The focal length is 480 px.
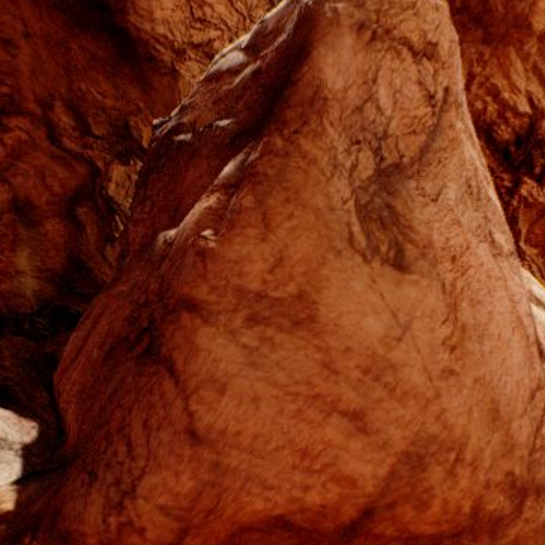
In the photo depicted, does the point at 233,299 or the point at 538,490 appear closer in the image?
the point at 233,299

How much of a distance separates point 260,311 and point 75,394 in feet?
8.34

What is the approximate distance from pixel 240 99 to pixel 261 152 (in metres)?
1.77

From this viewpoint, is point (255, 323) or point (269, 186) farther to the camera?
point (269, 186)

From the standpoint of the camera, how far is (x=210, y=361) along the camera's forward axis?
367cm

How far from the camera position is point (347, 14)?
5.33 metres

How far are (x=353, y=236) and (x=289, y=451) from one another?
205cm

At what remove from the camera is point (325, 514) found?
419 centimetres

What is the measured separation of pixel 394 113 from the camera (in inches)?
217

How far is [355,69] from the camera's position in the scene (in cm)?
516

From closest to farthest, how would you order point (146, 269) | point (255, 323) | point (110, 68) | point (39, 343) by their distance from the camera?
point (255, 323)
point (146, 269)
point (39, 343)
point (110, 68)

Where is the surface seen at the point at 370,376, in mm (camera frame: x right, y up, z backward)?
(861, -939, -4308)

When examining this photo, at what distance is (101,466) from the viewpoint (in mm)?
3709

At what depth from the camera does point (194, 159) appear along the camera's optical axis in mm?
5836

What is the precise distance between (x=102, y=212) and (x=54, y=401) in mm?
7275

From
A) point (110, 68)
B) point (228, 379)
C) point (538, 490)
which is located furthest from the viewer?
point (110, 68)

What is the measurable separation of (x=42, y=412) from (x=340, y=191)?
5763 millimetres

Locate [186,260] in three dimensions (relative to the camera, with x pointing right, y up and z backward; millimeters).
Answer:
(-772, 97, -4246)

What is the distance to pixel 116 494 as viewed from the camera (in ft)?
11.4

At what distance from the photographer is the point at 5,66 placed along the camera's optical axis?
12.3 metres

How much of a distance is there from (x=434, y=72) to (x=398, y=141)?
42.6 inches

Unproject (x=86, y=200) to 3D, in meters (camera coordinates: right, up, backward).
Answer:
(-5.29, 2.00, -13.42)

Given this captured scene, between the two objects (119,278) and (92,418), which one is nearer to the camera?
(92,418)
